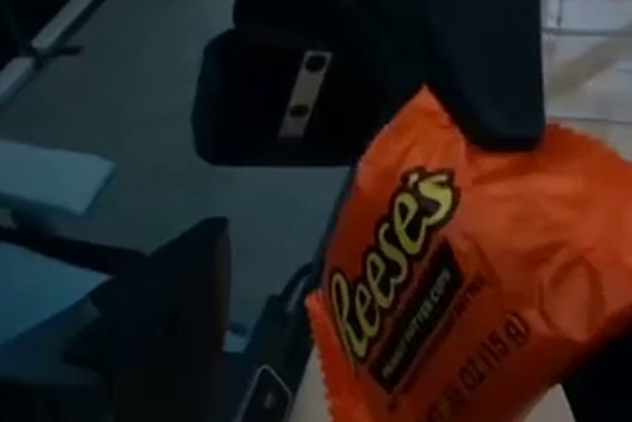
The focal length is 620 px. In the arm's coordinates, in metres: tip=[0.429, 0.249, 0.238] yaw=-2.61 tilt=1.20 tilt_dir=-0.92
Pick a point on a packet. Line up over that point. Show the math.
Packet: pixel (495, 287)
Where the gripper would land: (367, 239)
Offset right in the image ≈ 0.018 m
Offset up in the image ≈ -0.022 m
Image right, in the arm's axes = (cos(yaw), sin(yaw)) = (cos(-2.61), sin(-2.61)) = (-0.862, -0.507)
Image up, in the arm's axes = (-sin(yaw), cos(yaw)) = (0.507, -0.862)
Move = offset right × image right + offset up × image up = 0.018 × (-0.862, -0.507) + (-0.022) × (0.507, -0.862) = (-0.027, 0.010) m
Goal = tip + move = (0.429, 0.249) + (-0.027, 0.010) = (0.402, 0.259) m
Distance to move = √((-0.027)² + 0.010²) = 0.029 m
Lined up already (within 0.02 m)? 0.029 ≥ 0.02, so no
